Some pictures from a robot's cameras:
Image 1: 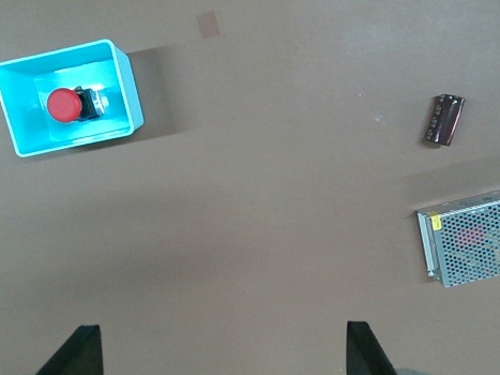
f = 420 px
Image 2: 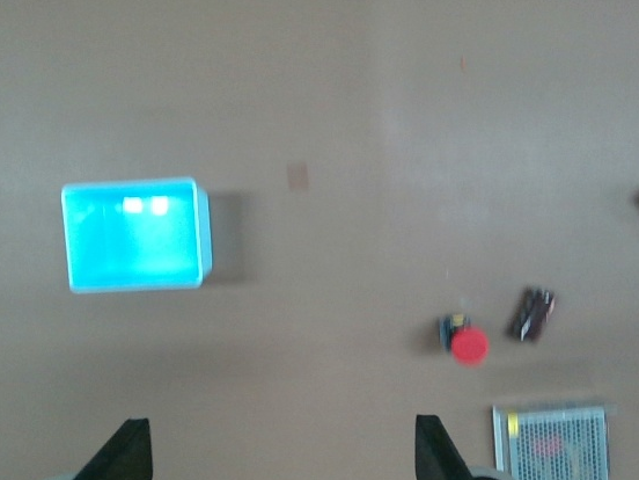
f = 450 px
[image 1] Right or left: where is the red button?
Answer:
left
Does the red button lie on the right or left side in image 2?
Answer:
right
